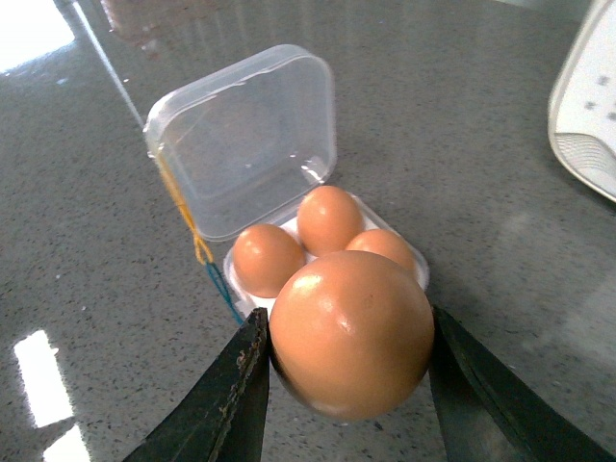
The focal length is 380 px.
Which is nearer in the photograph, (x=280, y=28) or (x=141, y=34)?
(x=280, y=28)

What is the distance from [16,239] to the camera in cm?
33.8

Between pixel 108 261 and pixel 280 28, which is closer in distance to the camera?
pixel 108 261

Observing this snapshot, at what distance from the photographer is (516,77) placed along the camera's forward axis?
398 mm

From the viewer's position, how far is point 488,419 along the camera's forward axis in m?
0.067

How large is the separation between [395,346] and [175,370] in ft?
0.647

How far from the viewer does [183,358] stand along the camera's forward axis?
244mm

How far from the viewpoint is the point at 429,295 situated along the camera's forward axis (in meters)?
0.251

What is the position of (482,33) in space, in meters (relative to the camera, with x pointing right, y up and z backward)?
(0.215, 0.250, -0.468)

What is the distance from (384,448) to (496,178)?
0.732ft

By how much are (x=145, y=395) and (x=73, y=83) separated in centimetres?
49.0

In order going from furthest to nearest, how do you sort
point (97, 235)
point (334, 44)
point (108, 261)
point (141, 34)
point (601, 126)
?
1. point (141, 34)
2. point (334, 44)
3. point (97, 235)
4. point (108, 261)
5. point (601, 126)

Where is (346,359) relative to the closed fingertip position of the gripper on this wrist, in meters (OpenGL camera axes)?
(0.000, -0.004, 0.019)

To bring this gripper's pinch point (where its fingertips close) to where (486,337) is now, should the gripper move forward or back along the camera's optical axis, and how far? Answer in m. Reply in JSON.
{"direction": "forward", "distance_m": 0.128}

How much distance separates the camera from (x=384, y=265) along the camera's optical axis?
92 mm

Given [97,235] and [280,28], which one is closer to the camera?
[97,235]

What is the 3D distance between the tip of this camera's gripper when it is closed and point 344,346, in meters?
0.019

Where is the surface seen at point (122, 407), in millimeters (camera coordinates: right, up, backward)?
(-112, -104, -229)

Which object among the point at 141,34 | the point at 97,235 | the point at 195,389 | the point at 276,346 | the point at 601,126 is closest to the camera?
the point at 195,389

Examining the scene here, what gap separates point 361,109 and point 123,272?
0.276 m

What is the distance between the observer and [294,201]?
273mm

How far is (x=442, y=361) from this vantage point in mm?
84

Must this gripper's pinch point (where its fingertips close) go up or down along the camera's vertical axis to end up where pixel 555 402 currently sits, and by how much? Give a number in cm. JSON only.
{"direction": "down", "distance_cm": 6.6}

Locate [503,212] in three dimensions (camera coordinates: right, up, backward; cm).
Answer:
(14.7, 1.8, -28.7)

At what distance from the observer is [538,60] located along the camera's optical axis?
41.1cm

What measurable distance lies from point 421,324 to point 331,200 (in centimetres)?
15.9

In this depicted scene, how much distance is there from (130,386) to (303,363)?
199 mm
